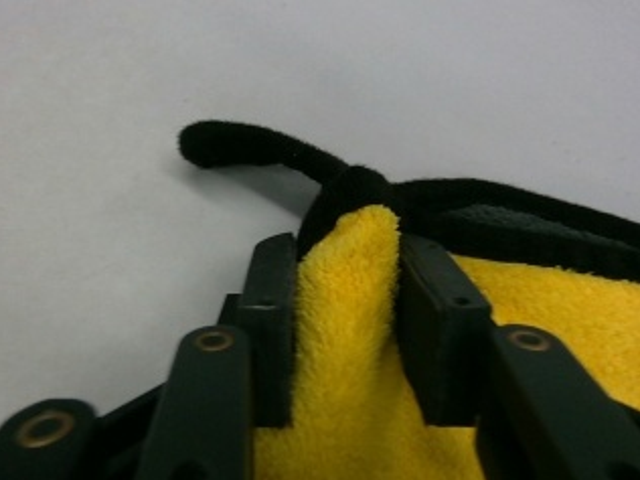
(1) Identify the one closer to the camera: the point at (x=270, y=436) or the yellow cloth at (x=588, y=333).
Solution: The point at (x=270, y=436).
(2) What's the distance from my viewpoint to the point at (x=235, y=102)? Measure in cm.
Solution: 13.1 cm.
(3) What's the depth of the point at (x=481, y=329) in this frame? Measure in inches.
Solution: 2.7 in.
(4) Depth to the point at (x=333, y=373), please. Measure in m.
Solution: 0.076 m.
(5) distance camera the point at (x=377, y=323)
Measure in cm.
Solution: 8.3 cm.
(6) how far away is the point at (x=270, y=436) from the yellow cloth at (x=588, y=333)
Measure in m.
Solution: 0.074 m.
